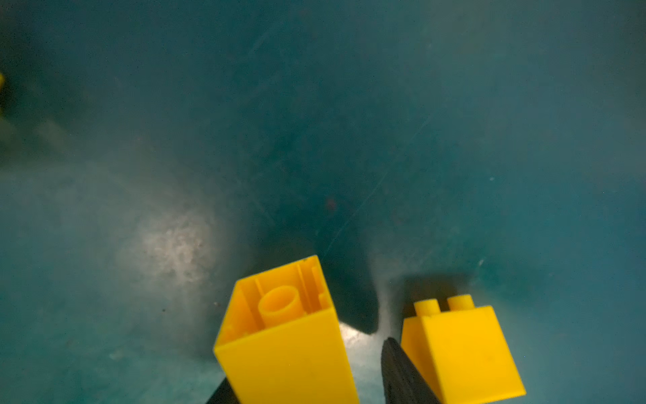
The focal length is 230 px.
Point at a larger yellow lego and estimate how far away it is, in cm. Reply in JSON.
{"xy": [270, 359], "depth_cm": 5.8}
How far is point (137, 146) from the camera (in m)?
0.068
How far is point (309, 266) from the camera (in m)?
0.074
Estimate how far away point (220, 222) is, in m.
0.078
